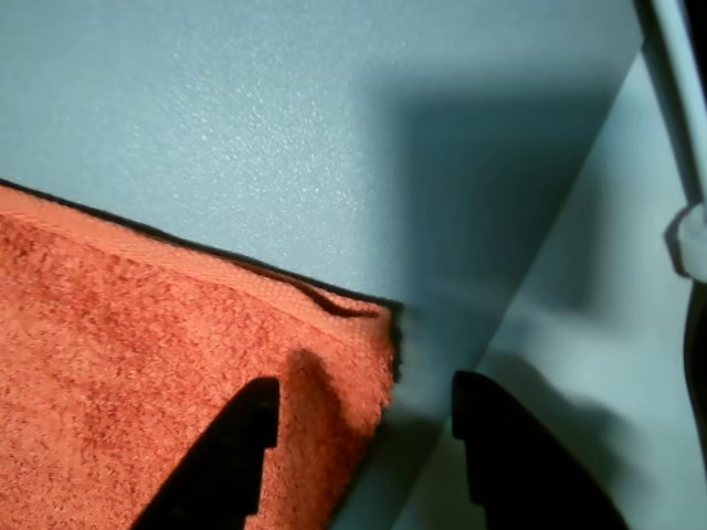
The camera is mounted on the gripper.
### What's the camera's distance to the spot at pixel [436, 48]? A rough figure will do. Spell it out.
Fourteen centimetres.

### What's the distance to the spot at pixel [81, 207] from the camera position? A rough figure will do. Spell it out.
Fifteen centimetres.

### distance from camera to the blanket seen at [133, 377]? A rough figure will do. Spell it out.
Fifteen centimetres.

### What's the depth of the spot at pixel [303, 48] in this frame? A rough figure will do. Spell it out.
Fourteen centimetres.

